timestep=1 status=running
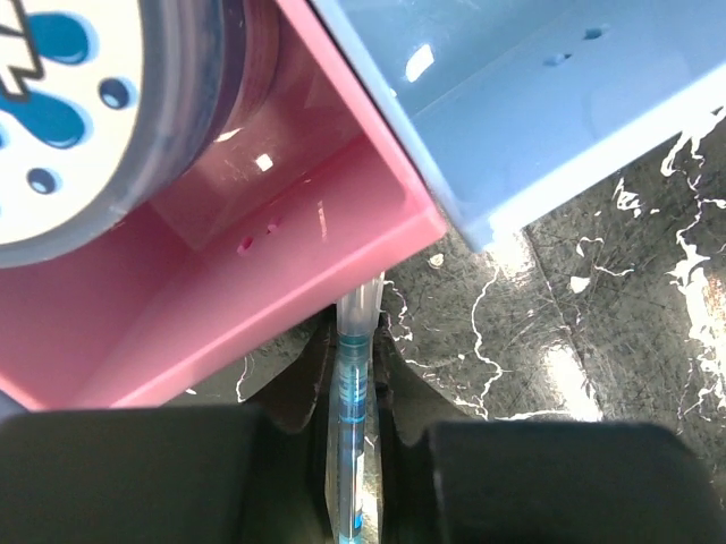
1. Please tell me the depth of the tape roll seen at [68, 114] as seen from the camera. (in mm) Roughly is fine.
Roughly 50 mm.
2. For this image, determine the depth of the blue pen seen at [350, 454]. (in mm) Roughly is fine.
About 143 mm.
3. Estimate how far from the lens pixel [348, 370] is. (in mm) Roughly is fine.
134 mm.
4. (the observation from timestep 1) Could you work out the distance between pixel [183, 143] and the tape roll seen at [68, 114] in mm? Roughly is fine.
Straight line: 13 mm.
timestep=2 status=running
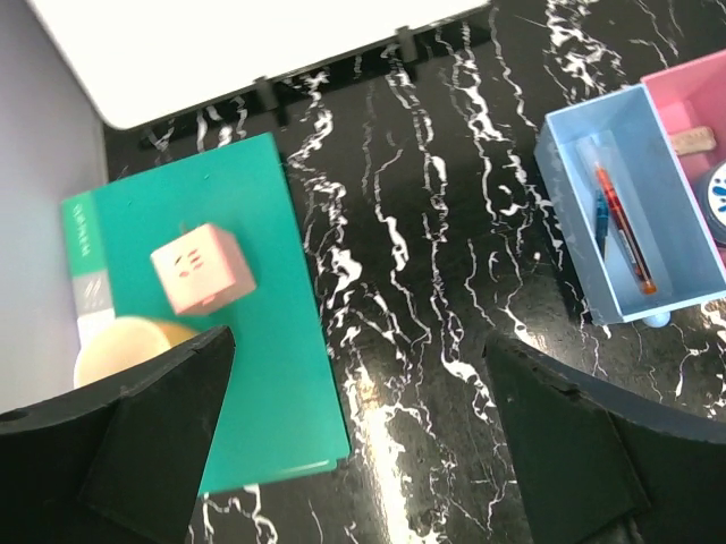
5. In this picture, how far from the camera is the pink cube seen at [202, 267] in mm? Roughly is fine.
Somewhere near 375 mm.
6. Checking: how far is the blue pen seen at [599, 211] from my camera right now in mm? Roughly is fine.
Around 384 mm.
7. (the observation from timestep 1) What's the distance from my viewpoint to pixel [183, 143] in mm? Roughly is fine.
It's roughly 60 mm from the lens.
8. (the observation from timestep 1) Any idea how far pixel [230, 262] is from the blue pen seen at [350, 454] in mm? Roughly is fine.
Approximately 81 mm.
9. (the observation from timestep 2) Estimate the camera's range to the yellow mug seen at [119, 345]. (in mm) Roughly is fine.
The depth is 336 mm.
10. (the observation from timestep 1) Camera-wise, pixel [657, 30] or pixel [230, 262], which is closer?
Pixel [657, 30] sits closer.
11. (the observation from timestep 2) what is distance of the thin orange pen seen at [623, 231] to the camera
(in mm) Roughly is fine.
It's roughly 374 mm from the lens.
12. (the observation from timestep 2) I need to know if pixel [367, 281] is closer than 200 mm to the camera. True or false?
false
